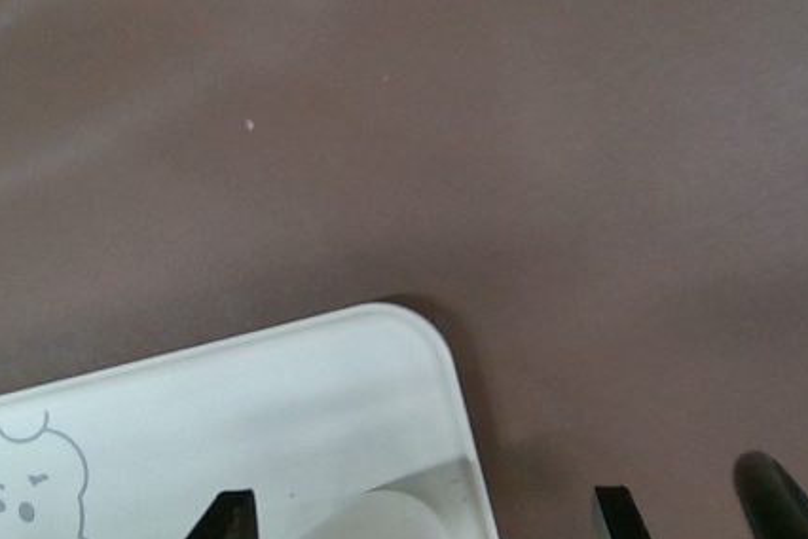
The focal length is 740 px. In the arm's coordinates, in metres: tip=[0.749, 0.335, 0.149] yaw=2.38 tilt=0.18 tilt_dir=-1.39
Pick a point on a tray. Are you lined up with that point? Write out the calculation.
Tray: pixel (143, 414)
Spot straight below the gripper: (495, 377)
Error right in the picture ≈ -0.160 m
Error up in the picture ≈ -0.017 m
Picture right, in the arm's axes = (cos(yaw), sin(yaw)) = (cos(2.38), sin(2.38)) = (-0.724, 0.690)
Picture up, in the arm's axes = (-sin(yaw), cos(yaw)) = (-0.690, -0.724)
Move = error right × picture right + error up × picture up = -0.160 × (-0.724, 0.690) + (-0.017) × (-0.690, -0.724) = (0.128, -0.098) m
New position = tip + move = (0.749, 0.335) + (0.128, -0.098) = (0.877, 0.237) m
Distance to move = √(0.128² + (-0.098)²) = 0.161 m
Lined up (within 0.02 m)? 0.161 ≥ 0.02, so no
